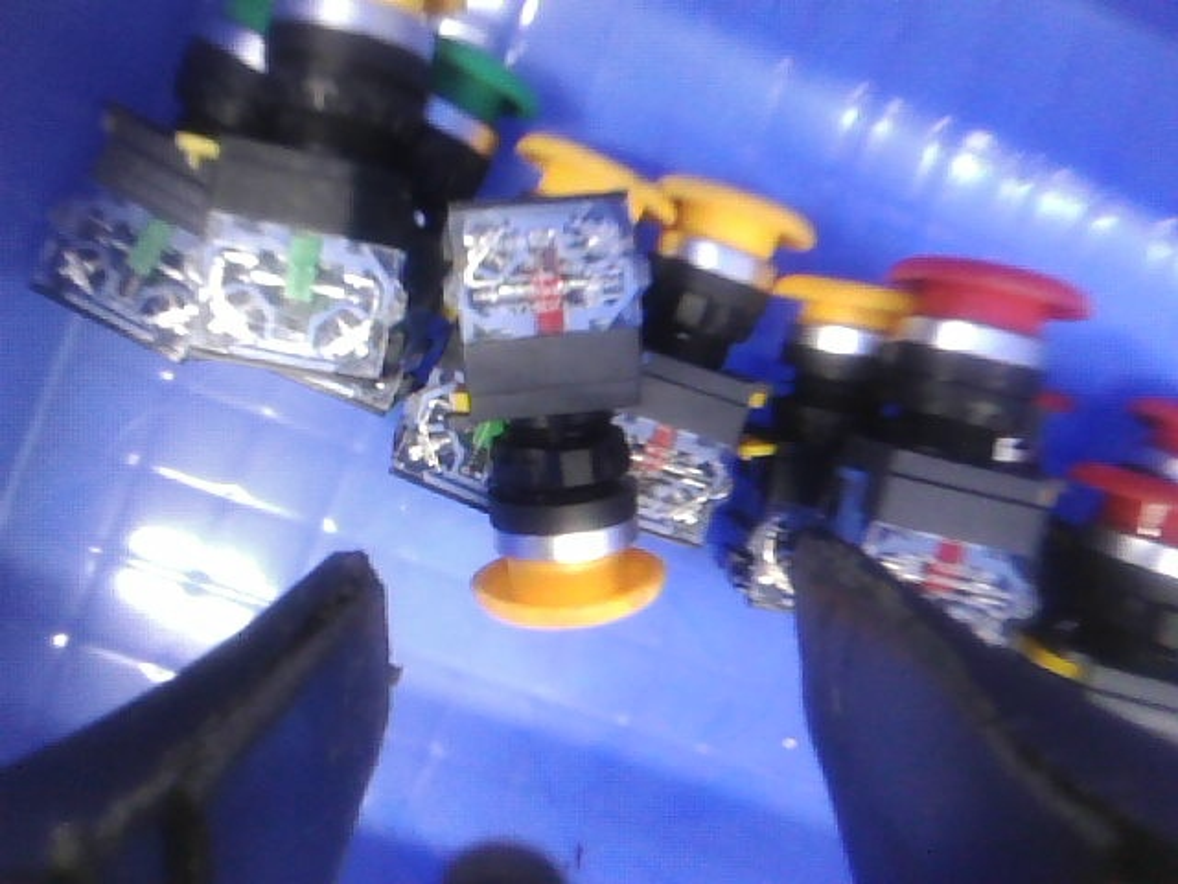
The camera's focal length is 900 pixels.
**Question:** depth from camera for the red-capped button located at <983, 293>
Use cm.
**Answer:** approx. 17.1 centimetres

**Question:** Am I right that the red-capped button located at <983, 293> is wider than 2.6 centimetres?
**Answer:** no

